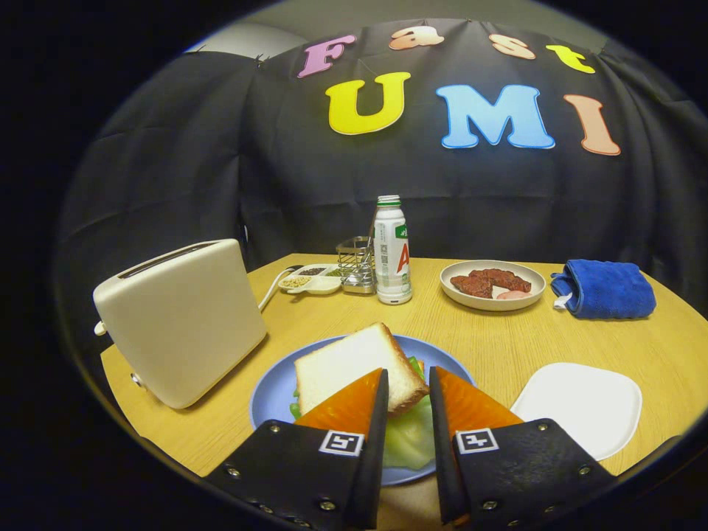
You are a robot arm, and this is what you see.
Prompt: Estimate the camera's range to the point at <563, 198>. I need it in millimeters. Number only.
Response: 492

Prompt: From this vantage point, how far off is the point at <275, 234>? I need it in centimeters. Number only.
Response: 94.9

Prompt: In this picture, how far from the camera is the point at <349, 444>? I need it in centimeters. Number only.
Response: 6.0

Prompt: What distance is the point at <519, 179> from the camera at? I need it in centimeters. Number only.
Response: 54.4

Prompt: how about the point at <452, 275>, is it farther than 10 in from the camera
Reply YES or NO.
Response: YES

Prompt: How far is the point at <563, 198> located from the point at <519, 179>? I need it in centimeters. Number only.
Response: 15.6

